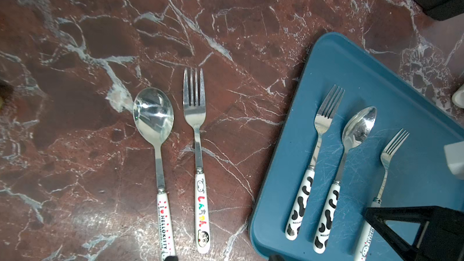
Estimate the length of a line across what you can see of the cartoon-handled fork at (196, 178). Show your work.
Actual size ≈ 18.3 cm
Opposite edges: (193, 68), (199, 252)
Size in pixels = sqrt((199 - 193)^2 + (252 - 68)^2) = 184 px
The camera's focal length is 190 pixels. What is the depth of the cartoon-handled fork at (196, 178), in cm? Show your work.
Depth = focal length * actual size / size in pixels = 190 * 18.3 / 184 = 18.9 cm
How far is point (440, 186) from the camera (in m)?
0.316
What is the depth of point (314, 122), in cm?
24.2
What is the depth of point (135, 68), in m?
0.191
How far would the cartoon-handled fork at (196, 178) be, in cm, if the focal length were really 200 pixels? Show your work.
Depth = focal length * actual size / size in pixels = 200 * 18.3 / 184 = 19.9 cm
